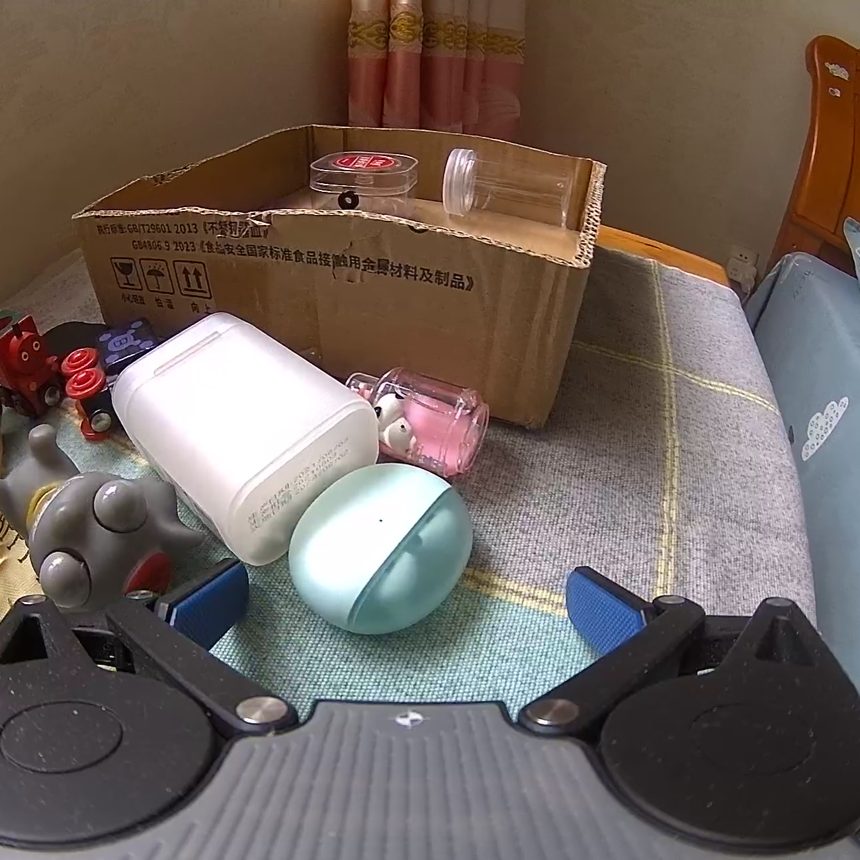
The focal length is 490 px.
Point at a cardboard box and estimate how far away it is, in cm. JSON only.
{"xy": [475, 300], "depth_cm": 16.3}
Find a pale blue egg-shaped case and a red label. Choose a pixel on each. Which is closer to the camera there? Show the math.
Pale blue egg-shaped case: pixel (379, 550), depth ≈ 13.5 cm
Red label: pixel (353, 163), depth ≈ 30.8 cm
Comparison: 13.5 < 30.8
Closer to the camera: pale blue egg-shaped case
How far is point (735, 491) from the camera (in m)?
0.181
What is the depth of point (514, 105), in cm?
84.5
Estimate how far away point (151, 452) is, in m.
0.150
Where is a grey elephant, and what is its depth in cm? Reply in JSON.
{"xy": [100, 536], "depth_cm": 12.0}
